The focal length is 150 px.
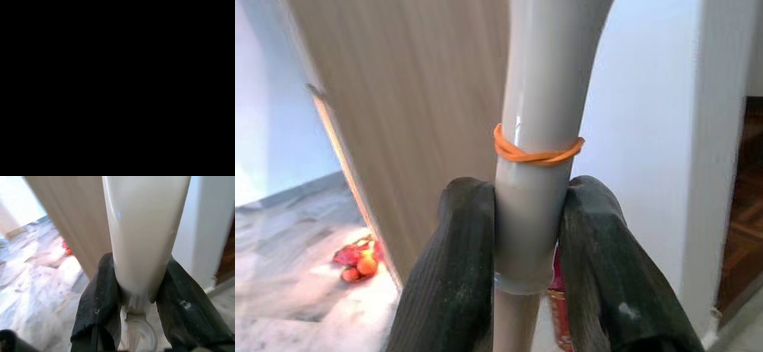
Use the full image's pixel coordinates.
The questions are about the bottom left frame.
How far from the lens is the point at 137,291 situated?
0.066 m

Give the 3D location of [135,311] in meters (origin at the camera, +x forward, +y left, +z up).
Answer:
(0.077, -0.009, -0.025)

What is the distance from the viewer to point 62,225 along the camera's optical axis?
806mm

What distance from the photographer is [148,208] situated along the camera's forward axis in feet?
0.260

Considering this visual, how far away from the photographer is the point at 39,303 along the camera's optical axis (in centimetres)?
123.0

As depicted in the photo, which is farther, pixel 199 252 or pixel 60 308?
pixel 60 308

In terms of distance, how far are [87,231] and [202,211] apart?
61.6cm

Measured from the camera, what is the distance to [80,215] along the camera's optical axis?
0.806 meters

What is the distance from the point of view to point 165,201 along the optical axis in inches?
3.05

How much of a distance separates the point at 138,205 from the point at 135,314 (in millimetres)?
58

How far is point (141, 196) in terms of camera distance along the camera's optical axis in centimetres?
7.7

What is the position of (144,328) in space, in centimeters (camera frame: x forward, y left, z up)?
(7.7, -1.4, -3.4)

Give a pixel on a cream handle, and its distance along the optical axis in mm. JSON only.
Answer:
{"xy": [145, 231], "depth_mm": 85}

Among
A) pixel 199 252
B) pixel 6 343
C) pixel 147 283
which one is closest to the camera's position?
pixel 147 283

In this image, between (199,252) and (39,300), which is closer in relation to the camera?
(199,252)

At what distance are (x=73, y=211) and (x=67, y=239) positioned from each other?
169mm

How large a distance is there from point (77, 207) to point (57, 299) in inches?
30.69

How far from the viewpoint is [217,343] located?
0.081 m
